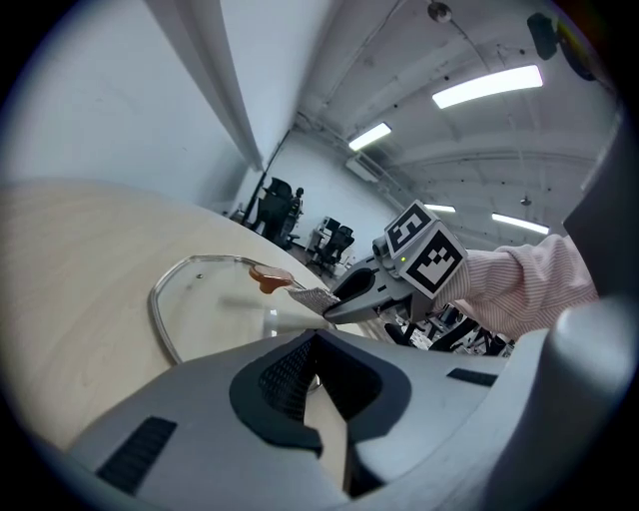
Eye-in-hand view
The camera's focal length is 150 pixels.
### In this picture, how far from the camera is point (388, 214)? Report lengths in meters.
Around 4.896m.

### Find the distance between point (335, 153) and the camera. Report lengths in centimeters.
The depth is 391.5cm.

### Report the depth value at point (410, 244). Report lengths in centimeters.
13.7cm from the camera.

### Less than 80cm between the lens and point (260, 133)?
no

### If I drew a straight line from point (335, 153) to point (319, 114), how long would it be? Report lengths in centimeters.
Approximately 138.3cm.

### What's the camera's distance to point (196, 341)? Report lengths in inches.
Approximately 4.9in.

